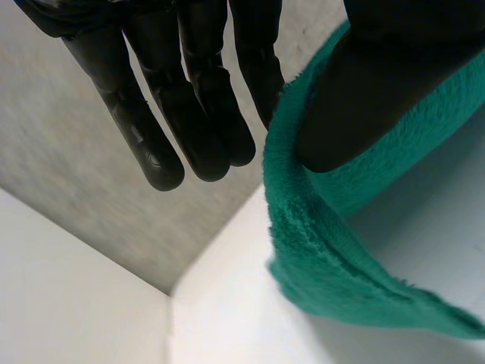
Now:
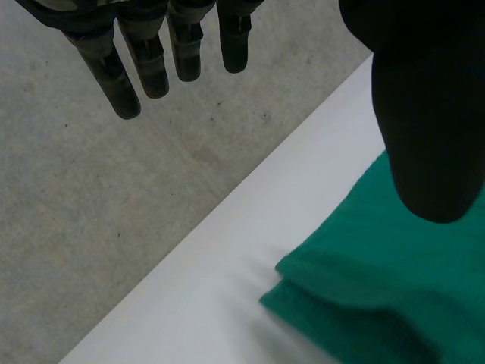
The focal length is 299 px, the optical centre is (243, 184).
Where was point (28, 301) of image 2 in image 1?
[174, 214]
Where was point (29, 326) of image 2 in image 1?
[178, 232]
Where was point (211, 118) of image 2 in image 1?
[298, 48]
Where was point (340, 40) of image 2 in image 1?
out of view
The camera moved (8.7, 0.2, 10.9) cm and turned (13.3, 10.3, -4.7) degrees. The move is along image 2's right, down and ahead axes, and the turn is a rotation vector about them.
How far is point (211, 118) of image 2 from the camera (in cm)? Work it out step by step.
In image 1: (298, 48)
Lens distortion: small
With the camera's turn undone = (298, 48) rotated by (-13.3, -10.3, 4.7) degrees = (249, 129)
Shift in x = 249 - 211 = 38 px
Pixels from centre = 249 - 243 = 6 px
Depth = (focal length * move right - pixels from centre * move ahead) / shift = (299 * 8.7 - 6 * 10.9) / 38 = (2601.3 - 65.4) / 38 = 2535.9 / 38 = 66.7 cm
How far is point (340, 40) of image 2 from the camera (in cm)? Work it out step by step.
In image 1: out of view, so can't triangulate
Depth: about 81.6 cm
